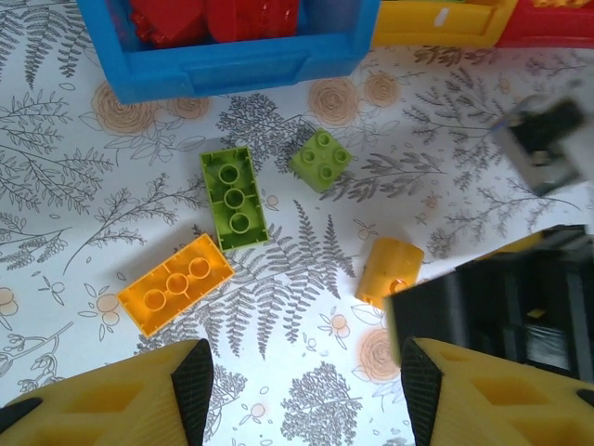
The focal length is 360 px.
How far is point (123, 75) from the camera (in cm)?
18.6
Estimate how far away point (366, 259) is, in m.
0.27
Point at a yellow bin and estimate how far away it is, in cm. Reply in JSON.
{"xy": [475, 23], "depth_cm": 26.6}
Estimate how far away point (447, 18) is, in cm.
25.9
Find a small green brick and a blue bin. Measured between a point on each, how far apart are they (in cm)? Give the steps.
Small green brick: pixel (322, 158), depth ≈ 24.9 cm
Blue bin: pixel (330, 42), depth ≈ 21.6 cm
Difference across the image ≈ 6.4 cm
Depth difference = 24.9 − 21.6 = 3.3 cm
Straight-line distance = √(difference across the image² + depth difference²) = √(6.4² + 3.3²) = 7.2 cm
